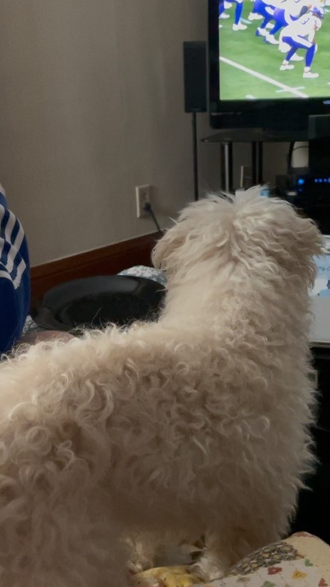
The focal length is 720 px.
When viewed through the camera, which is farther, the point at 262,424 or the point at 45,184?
the point at 45,184

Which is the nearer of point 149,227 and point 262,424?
point 262,424

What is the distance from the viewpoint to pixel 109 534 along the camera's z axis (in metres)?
0.88

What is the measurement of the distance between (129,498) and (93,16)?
235 centimetres

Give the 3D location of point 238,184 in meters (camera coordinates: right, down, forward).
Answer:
(0.38, -0.56, 3.70)

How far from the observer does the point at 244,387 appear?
1002mm

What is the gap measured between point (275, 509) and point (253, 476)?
134 millimetres

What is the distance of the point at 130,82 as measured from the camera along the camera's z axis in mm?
3039

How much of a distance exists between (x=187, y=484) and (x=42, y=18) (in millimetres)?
2165

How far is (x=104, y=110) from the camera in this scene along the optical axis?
2964 millimetres

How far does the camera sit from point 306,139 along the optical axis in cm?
306

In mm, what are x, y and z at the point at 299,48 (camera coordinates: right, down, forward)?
(556, -1011, 2999)

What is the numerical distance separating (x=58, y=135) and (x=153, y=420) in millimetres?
2104

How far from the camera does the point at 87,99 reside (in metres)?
2.89

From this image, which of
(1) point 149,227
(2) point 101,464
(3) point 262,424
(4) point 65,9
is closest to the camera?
(2) point 101,464

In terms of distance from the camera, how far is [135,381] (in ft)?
2.93

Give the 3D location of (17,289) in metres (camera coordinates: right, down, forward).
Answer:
(-0.21, 0.00, 1.04)

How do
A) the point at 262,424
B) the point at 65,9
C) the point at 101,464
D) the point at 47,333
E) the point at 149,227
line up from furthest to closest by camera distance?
the point at 149,227
the point at 65,9
the point at 47,333
the point at 262,424
the point at 101,464

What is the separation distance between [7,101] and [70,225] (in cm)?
54

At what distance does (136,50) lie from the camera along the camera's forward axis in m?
3.03

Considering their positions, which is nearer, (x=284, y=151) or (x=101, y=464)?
(x=101, y=464)

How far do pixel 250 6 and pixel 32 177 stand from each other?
1121 mm

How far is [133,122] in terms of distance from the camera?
3.10 metres
